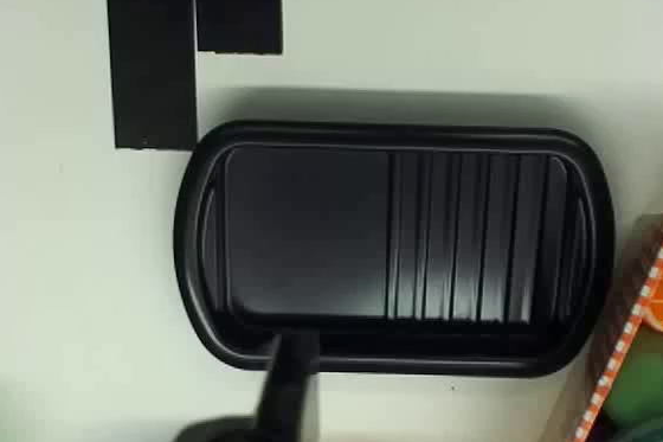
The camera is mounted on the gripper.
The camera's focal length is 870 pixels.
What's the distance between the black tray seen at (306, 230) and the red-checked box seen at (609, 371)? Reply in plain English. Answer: I'd say 20.0 cm.
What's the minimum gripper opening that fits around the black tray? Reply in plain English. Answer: Looks like 15.4 cm.
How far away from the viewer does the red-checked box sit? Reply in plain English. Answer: The red-checked box sits about 45.6 cm away.
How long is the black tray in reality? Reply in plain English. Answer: Best guess, 26.0 cm.
